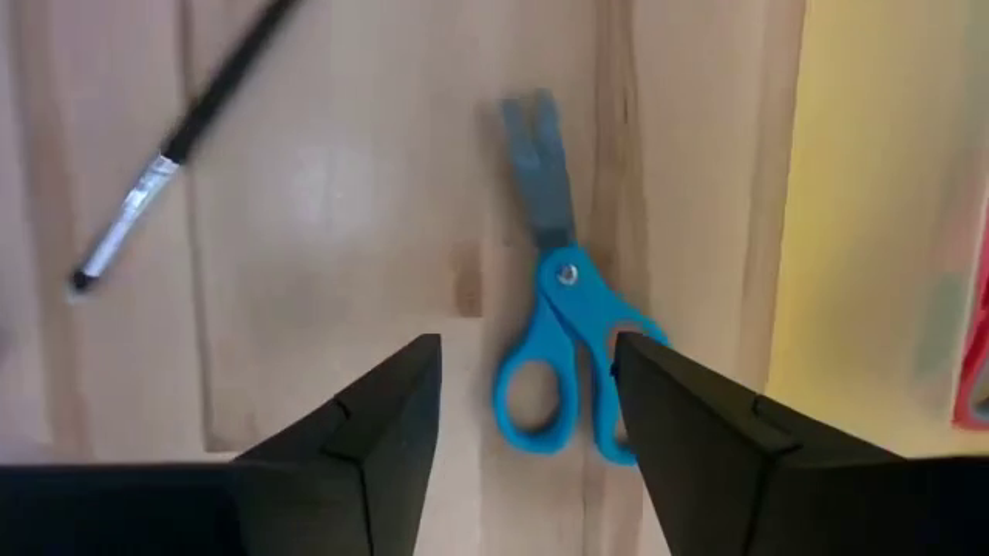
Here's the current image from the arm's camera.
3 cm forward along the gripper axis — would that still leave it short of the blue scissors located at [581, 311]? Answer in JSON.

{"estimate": true}

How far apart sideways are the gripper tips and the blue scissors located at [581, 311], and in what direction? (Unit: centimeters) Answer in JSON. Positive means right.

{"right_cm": 1.7}

